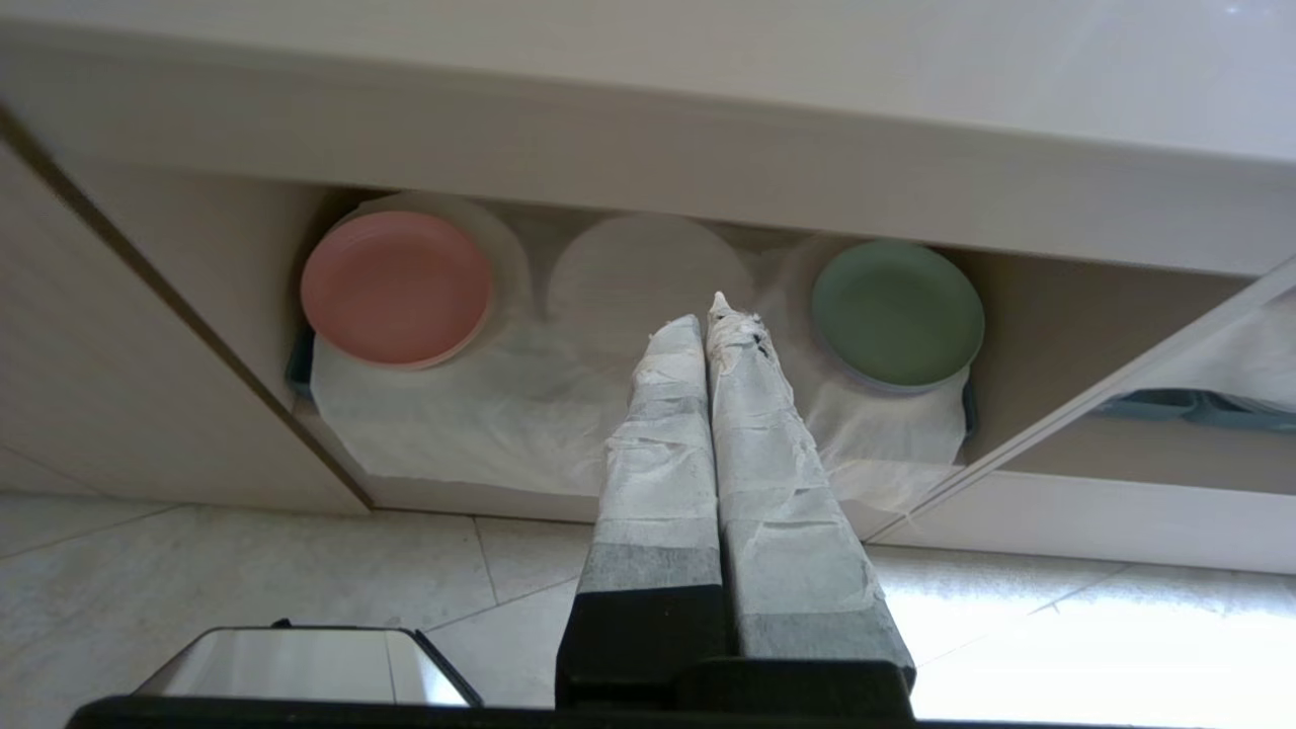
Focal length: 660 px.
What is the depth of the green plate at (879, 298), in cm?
74.4
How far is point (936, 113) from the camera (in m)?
0.327
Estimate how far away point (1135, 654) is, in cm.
110.1
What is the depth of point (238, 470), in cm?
85.8
